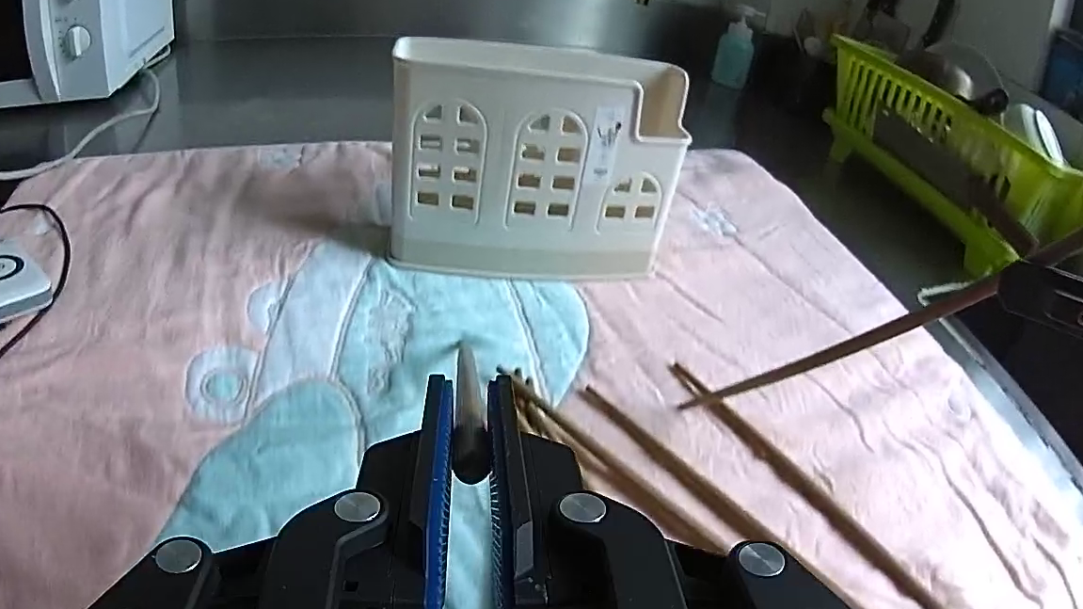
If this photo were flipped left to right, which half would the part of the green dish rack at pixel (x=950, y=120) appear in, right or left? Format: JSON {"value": "left"}
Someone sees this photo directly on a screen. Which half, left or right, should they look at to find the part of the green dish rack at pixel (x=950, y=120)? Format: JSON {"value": "right"}
